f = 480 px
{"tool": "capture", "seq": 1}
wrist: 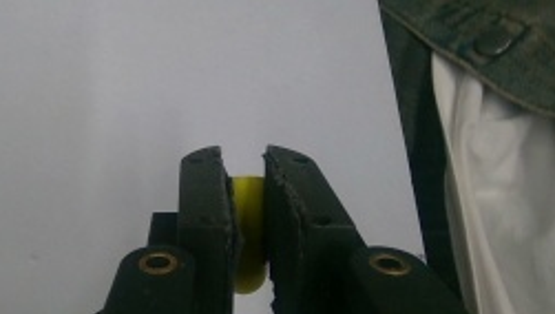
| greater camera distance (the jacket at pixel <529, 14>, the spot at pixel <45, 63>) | jacket at pixel <529, 14> |
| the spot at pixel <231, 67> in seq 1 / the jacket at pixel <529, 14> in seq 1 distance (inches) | 8.4 |
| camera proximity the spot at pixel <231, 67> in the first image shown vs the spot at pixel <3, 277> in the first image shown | spot at pixel <3, 277> in the first image shown |
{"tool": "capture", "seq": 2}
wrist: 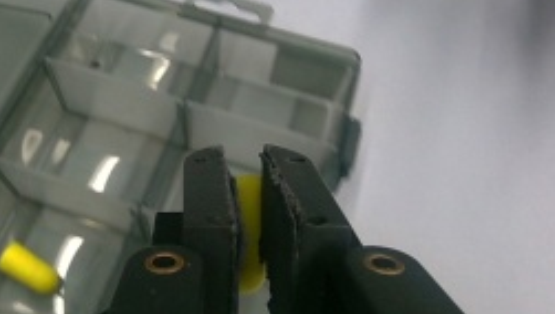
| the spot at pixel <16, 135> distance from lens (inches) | 7.5 |
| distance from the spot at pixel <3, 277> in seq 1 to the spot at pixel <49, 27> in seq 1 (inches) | 3.7 |
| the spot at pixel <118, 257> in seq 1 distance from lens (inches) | 6.1 |
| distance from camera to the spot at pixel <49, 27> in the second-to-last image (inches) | 6.8 |
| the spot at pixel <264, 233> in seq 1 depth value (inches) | 3.9 |
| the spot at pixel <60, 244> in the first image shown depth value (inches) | 6.0 |
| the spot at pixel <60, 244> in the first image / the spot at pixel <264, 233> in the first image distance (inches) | 3.5 |
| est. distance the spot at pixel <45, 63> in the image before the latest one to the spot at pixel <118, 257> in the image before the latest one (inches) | 3.1 |
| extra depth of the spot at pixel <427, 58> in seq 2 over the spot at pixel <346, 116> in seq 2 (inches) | 2.7 |
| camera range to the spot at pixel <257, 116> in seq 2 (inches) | 9.5 |
